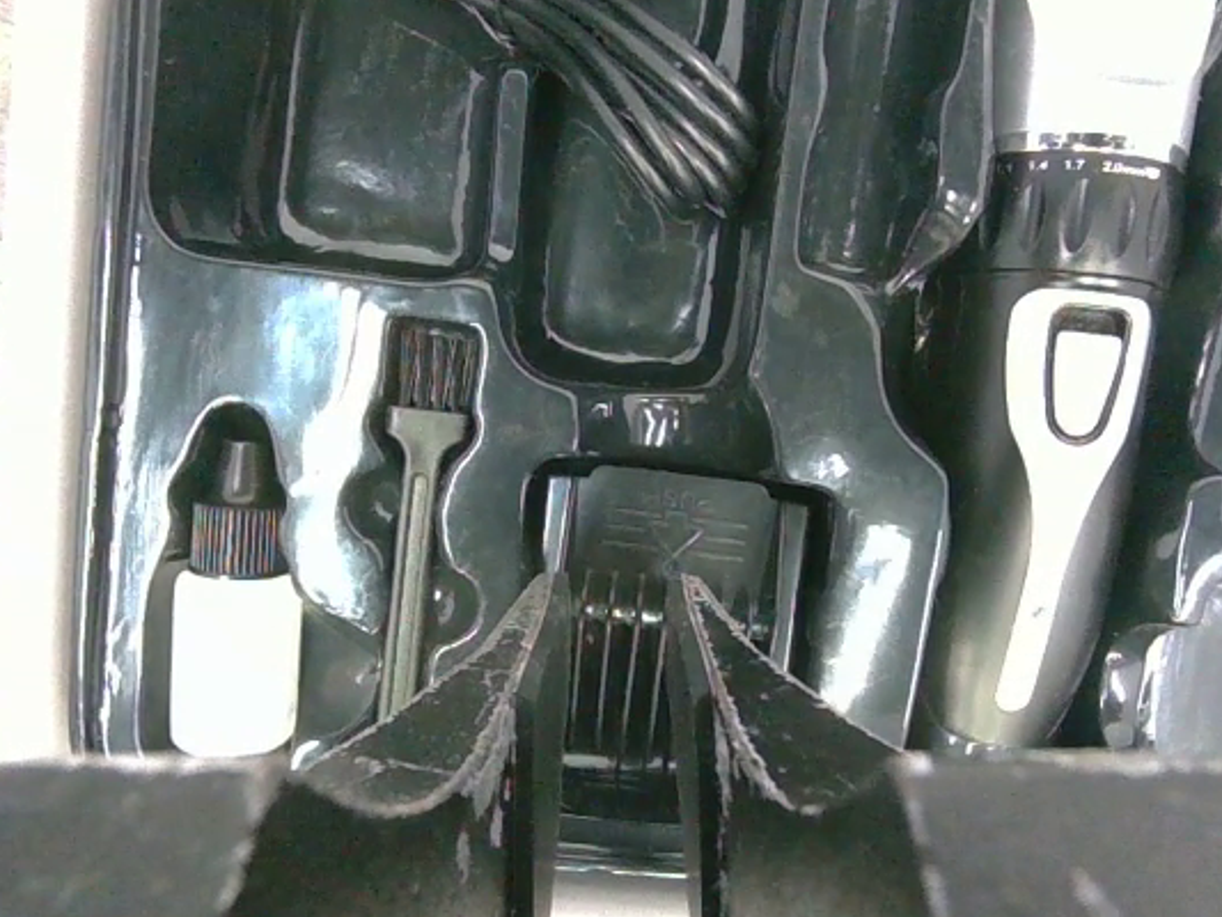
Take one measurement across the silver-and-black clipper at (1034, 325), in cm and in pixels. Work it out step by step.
True size ≈ 3.6 cm
Edge pixels: (937, 306), (1149, 348)
Size in pixels = √((1149 − 937)² + (348 − 306)²) = 216 px
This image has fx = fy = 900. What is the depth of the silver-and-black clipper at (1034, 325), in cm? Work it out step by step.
Depth = focal length × true size ÷ size in pixels = 900 × 3.6 ÷ 216 = 15.0 cm
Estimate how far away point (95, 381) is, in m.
0.14
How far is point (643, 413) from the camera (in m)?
0.15
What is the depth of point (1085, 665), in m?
0.16
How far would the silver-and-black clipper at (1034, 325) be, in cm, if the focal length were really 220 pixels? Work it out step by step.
Depth = focal length × true size ÷ size in pixels = 220 × 3.6 ÷ 216 = 3.7 cm
